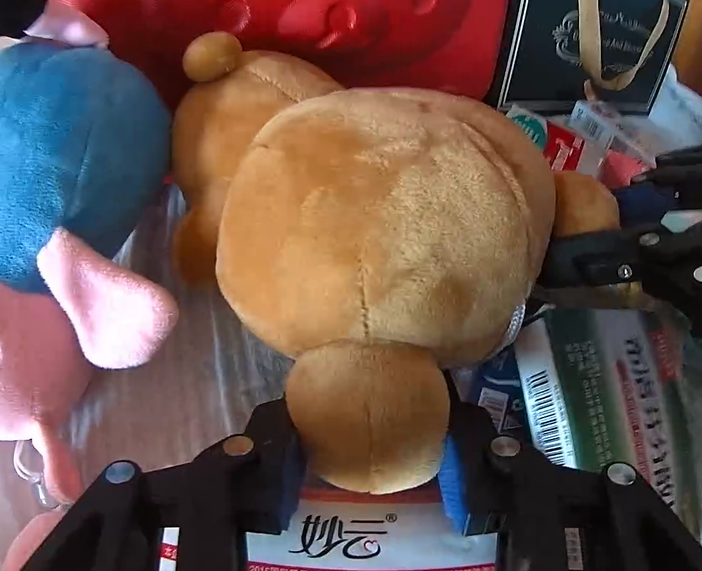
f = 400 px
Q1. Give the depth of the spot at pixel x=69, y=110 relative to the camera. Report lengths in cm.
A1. about 9.8 cm

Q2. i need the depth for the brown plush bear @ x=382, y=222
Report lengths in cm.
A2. about 8.6 cm

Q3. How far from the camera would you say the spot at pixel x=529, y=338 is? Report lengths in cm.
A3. about 11.9 cm

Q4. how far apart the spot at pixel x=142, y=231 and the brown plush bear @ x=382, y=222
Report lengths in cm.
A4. about 19.0 cm

